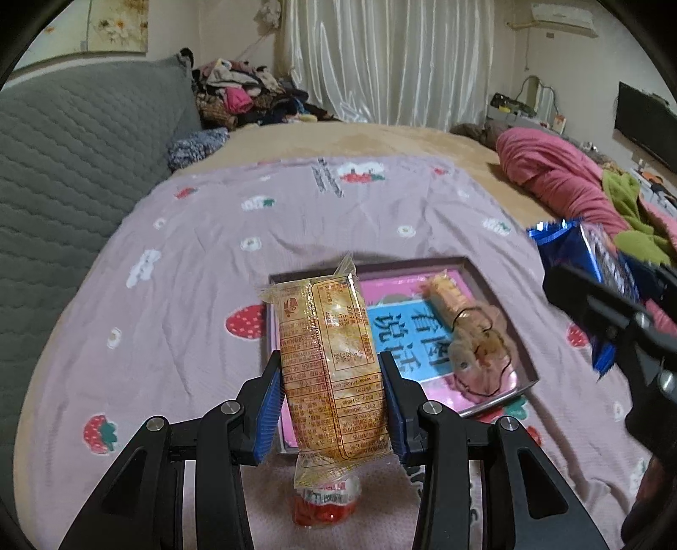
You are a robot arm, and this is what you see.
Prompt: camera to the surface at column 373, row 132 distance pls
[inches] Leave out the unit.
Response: 42.8

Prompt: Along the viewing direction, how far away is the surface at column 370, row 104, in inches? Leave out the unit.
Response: 76.6

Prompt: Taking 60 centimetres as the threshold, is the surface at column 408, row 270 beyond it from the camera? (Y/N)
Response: N

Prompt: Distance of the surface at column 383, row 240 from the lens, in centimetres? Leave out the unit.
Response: 43.2

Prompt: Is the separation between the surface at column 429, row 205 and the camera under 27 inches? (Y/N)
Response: Y

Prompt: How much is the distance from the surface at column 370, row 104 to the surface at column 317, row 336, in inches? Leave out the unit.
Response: 100.2

